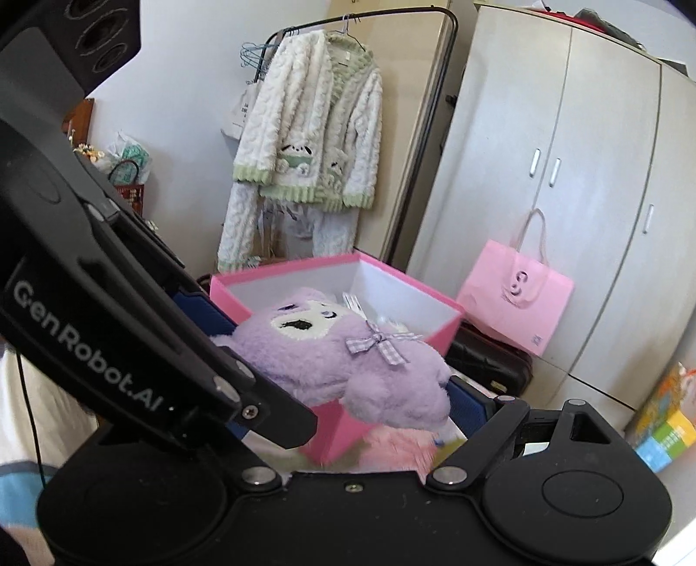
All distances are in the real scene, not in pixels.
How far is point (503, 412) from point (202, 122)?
63.34 inches

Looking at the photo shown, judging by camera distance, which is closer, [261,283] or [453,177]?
[261,283]

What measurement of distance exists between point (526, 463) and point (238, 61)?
67.13 inches

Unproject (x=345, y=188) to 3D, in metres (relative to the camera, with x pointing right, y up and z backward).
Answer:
(-0.027, 0.452, -1.167)

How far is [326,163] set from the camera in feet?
3.486

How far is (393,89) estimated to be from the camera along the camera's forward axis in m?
1.115

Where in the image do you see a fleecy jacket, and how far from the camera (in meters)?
[305,144], 0.951 meters

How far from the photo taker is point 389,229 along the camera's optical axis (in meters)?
1.303

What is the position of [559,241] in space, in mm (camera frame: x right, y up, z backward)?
(655, 211, -863)

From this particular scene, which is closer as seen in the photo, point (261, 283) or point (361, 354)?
point (361, 354)

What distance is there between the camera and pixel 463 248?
1.046 metres

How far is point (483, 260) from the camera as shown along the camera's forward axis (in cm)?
94.2

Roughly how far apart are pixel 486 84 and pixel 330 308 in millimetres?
1126

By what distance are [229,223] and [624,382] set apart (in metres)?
1.481

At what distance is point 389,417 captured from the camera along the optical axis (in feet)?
0.379

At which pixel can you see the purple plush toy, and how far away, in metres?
[339,362], 0.121 metres

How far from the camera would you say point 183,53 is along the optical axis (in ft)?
3.055

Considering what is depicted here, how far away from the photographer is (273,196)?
39.61 inches

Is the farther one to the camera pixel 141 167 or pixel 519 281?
pixel 141 167
